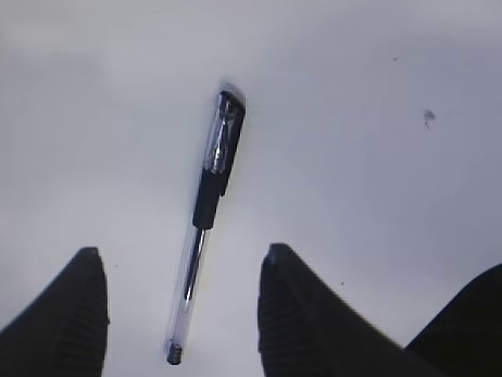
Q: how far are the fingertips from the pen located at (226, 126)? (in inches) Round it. 5
